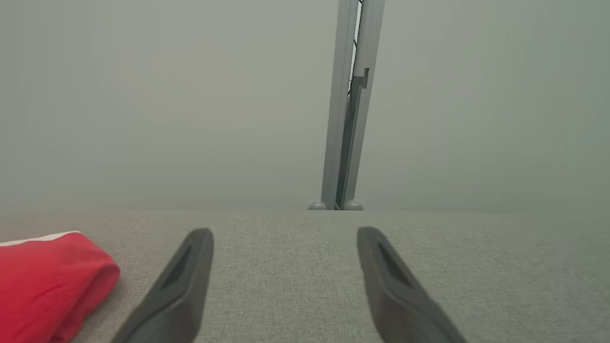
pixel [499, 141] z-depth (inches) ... 28
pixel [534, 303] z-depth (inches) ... 11
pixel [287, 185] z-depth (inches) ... 28
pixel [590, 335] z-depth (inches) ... 10
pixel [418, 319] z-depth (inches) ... 3
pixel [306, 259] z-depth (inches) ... 13
